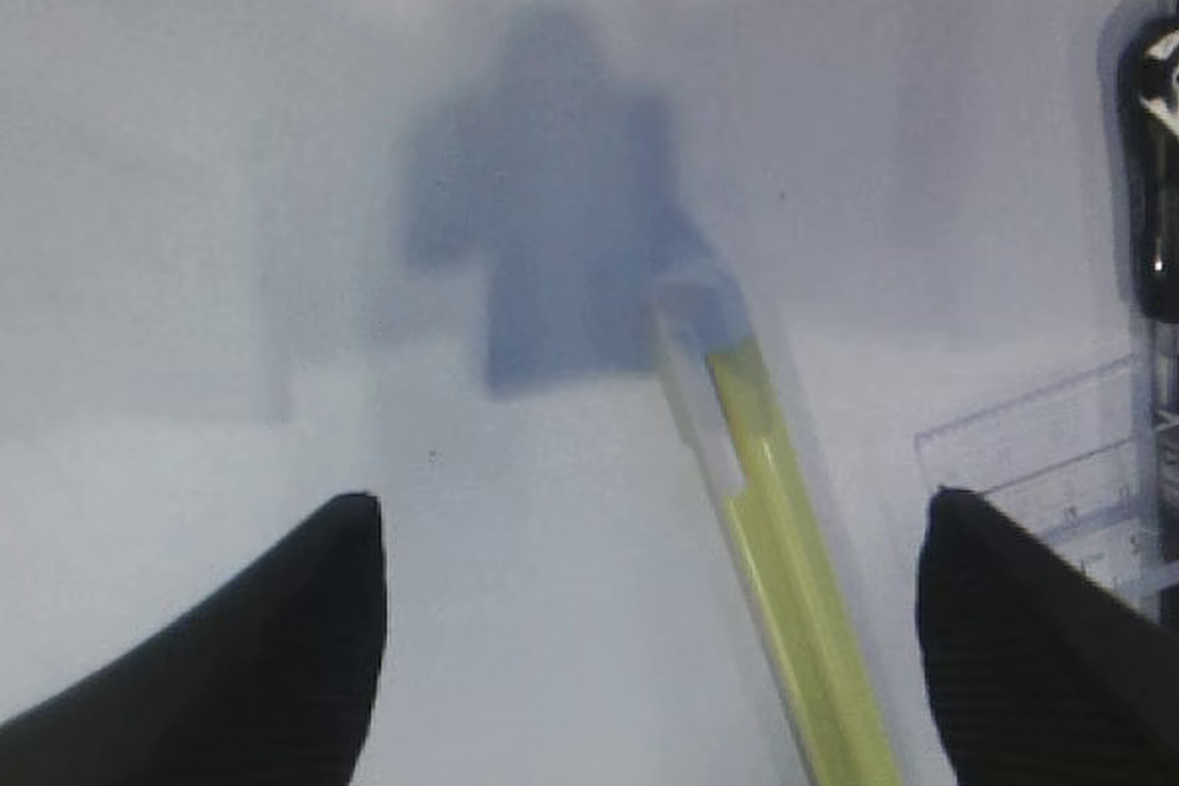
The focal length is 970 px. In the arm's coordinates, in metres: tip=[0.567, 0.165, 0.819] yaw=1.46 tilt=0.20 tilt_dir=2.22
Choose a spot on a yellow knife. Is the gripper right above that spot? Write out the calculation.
Yellow knife: pixel (783, 548)
Where the gripper would land: (614, 438)
Offset right in the picture: about 0.027 m
Offset up in the picture: about -0.017 m
Picture right, in the arm's axes = (cos(yaw), sin(yaw)) = (cos(1.46), sin(1.46)) = (0.111, 0.994)
Picture up, in the arm's axes = (-sin(yaw), cos(yaw)) = (-0.994, 0.111)
Move = offset right * picture right + offset up * picture up = 0.027 * (0.111, 0.994) + (-0.017) * (-0.994, 0.111) = (0.020, 0.025) m
Target = tip + move = (0.567, 0.165) + (0.020, 0.025) = (0.587, 0.190) m
Distance to move = sqrt(0.020^2 + 0.025^2) = 0.032 m
Lined up (within 0.02 m)? 0.032 >= 0.02, so no
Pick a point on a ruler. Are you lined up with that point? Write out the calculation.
Ruler: pixel (1092, 475)
Where the gripper would land: (614, 438)
Offset right in the picture: about 0.086 m
Offset up in the picture: about -0.011 m
Picture right, in the arm's axes = (cos(yaw), sin(yaw)) = (cos(1.46), sin(1.46)) = (0.111, 0.994)
Picture up, in the arm's axes = (-sin(yaw), cos(yaw)) = (-0.994, 0.111)
Move = offset right * picture right + offset up * picture up = 0.086 * (0.111, 0.994) + (-0.011) * (-0.994, 0.111) = (0.020, 0.084) m
Target = tip + move = (0.567, 0.165) + (0.020, 0.084) = (0.587, 0.249) m
Distance to move = sqrt(0.020^2 + 0.084^2) = 0.086 m
Lined up (within 0.02 m)? 0.086 >= 0.02, so no
